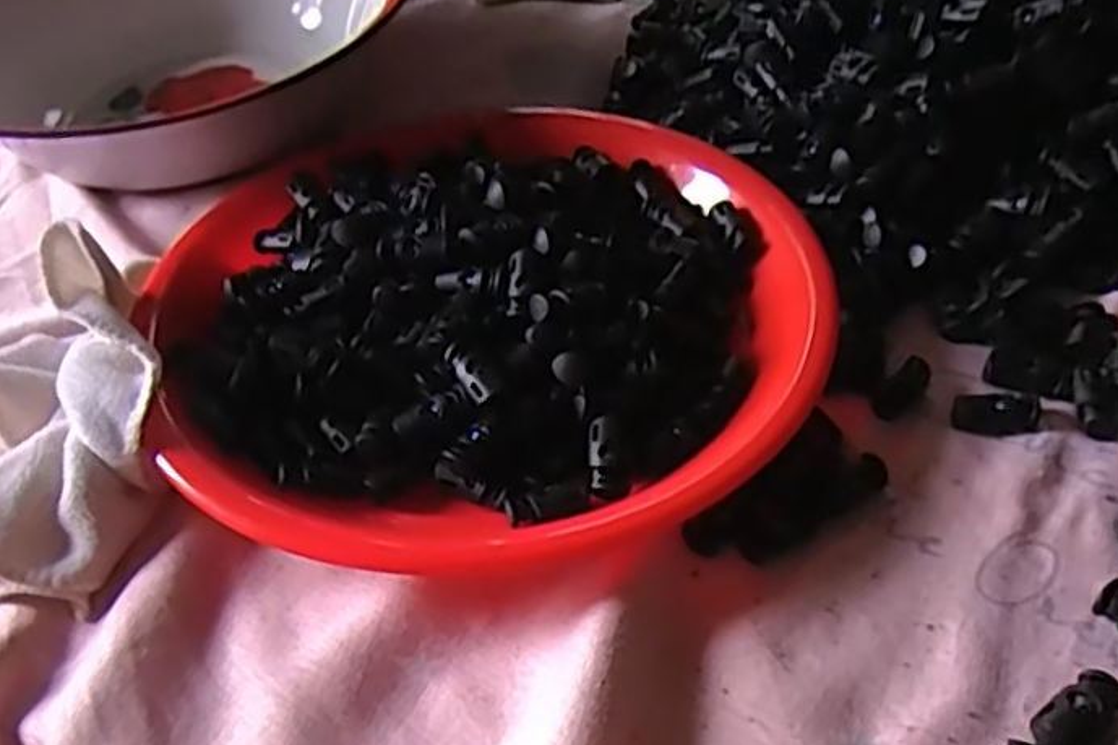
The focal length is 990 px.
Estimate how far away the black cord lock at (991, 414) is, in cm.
34.8
